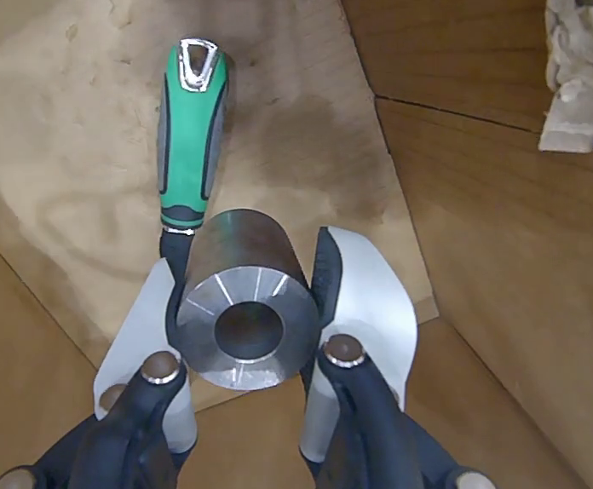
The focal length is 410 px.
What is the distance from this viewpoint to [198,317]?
97 millimetres

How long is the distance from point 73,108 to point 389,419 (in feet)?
0.650

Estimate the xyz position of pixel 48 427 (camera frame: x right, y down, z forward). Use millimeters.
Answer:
(-124, 93, 195)

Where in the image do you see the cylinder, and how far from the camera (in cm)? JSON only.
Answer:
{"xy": [243, 325], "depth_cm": 10.3}

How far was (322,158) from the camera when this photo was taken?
0.222 m

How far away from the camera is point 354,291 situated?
9.7 cm

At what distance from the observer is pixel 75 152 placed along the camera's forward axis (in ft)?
0.657

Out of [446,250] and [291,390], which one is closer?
[446,250]

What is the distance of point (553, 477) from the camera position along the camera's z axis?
0.169 meters

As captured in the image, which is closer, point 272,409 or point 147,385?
point 147,385

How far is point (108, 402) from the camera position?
0.079m

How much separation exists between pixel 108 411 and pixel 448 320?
0.728 feet

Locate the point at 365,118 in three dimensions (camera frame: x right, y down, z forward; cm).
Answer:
(3.3, -6.3, 21.6)

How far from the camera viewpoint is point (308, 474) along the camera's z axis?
0.213 m

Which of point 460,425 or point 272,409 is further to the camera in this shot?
point 272,409

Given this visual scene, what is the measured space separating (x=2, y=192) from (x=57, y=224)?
0.032 m

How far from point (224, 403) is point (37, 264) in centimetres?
15.2

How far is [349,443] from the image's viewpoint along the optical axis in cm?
7.4
